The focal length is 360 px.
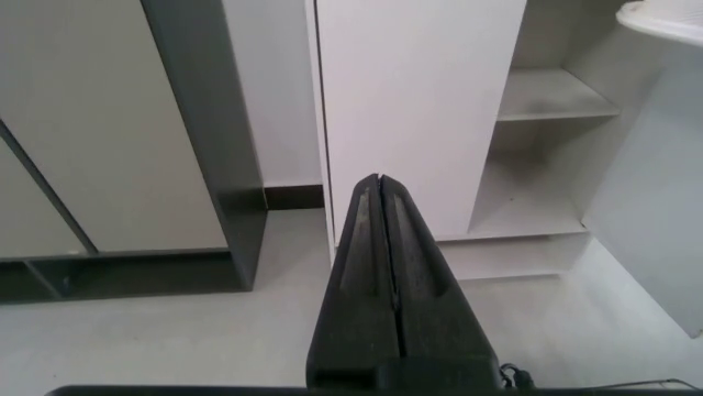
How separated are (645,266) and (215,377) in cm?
77.9

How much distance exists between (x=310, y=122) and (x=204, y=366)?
1.842 ft

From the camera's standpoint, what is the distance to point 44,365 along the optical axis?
686 mm

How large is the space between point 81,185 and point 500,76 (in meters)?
0.679

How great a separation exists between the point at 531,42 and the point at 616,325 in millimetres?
612

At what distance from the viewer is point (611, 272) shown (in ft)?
2.706

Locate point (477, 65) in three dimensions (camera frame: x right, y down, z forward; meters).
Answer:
(0.175, -0.190, 0.493)

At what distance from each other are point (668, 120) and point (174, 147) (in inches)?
29.72

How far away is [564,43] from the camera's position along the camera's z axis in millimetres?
751

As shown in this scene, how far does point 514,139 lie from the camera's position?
893 mm

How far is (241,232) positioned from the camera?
749 mm

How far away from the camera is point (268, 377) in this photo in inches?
25.97

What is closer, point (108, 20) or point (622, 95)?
point (108, 20)

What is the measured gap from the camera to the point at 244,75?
2.565 feet

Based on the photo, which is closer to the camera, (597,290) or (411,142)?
(411,142)

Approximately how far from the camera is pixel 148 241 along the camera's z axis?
26.64 inches

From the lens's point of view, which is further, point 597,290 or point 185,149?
point 597,290

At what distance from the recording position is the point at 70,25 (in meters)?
0.438

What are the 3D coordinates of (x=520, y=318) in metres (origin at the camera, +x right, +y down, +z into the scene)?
(0.353, 0.241, 0.744)

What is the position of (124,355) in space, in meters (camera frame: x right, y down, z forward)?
(-0.444, 0.300, 0.697)

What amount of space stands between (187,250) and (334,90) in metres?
0.433
